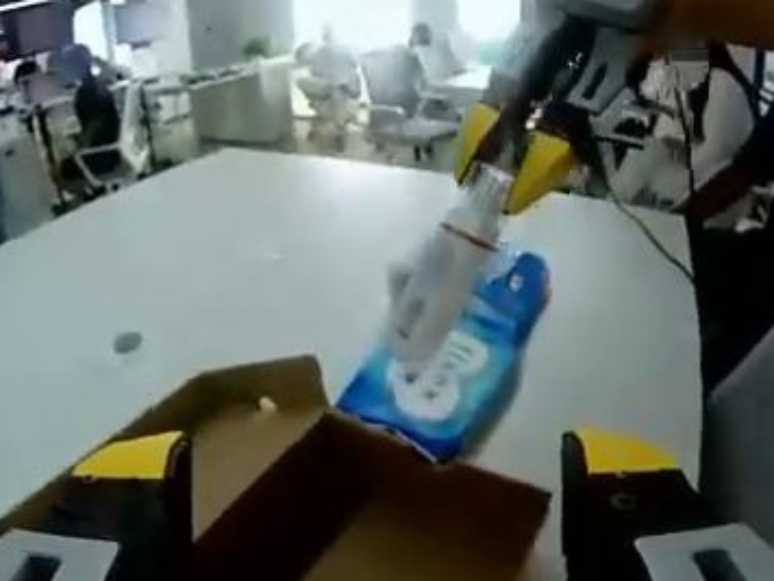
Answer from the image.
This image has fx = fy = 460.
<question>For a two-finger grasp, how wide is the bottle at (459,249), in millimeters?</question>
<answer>34 mm</answer>
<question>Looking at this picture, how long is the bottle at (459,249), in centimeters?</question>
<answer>12.5 cm</answer>
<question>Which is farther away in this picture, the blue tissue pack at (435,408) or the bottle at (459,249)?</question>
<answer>The blue tissue pack</answer>
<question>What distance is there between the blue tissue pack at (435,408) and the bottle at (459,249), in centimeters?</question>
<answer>17.2 cm</answer>
